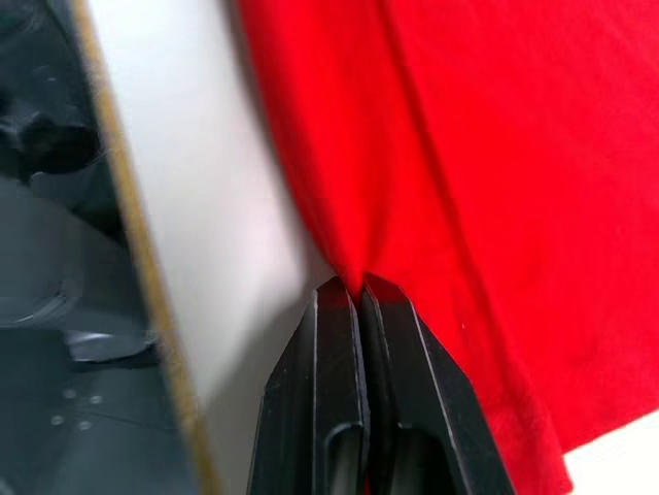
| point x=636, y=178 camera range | 13.2 centimetres |
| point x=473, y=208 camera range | 11.1 centimetres |
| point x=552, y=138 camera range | 12.8 centimetres |
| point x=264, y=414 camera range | 6.1 centimetres |
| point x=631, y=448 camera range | 9.8 centimetres |
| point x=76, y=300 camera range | 32.1 centimetres |
